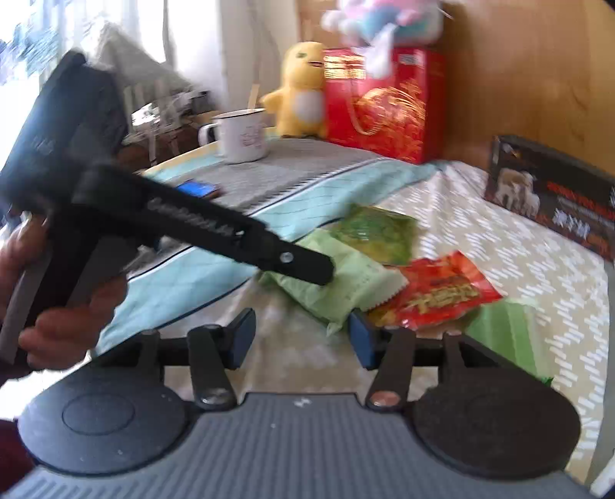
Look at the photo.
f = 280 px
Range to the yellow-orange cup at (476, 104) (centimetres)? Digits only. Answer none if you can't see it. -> none
How far off is the red packet at (438, 292) from whoever took this picture (centimetres)? Digits only. Answer none if you can't see it. -> 16.0
At which pixel can you see a bright green packet, and how far away, in centimetres? Answer none if you can't see it. -> (507, 330), 11.9 centimeters
Locate a dark green packet with one point. Answer none if you can't see it. -> (381, 234)
